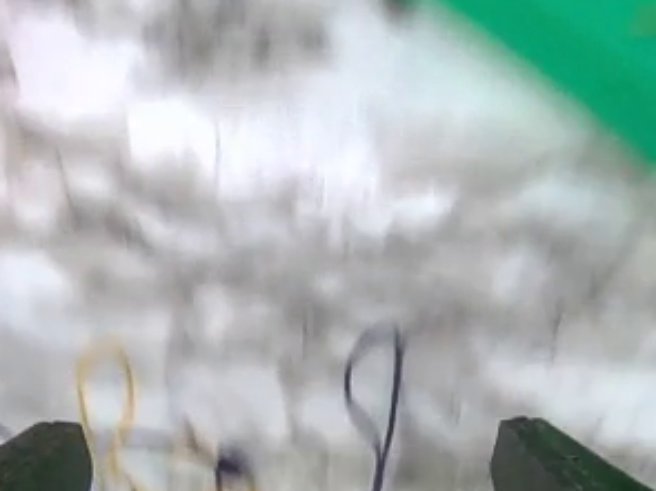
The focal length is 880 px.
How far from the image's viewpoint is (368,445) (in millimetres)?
276

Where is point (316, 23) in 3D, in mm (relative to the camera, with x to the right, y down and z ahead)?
(-4, -70, 285)

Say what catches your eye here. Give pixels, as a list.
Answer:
- cables [230,476]

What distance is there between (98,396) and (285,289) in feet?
0.268

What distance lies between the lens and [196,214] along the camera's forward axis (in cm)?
29.7

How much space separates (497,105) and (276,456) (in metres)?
0.132

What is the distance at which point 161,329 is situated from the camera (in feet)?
0.986

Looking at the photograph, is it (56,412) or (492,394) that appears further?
(56,412)

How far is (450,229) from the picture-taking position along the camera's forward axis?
0.884 ft

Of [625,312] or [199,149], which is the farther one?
[199,149]

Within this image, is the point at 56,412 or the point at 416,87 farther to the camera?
the point at 56,412

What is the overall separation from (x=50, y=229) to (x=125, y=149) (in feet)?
0.137

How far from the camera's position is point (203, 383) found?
29.5cm

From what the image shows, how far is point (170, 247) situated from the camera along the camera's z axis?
300 millimetres

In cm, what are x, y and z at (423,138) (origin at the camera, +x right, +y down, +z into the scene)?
(2.9, -3.2, 27.3)

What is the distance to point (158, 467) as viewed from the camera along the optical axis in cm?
30.0

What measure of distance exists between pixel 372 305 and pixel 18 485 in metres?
0.174

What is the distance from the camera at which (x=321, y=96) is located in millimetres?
284
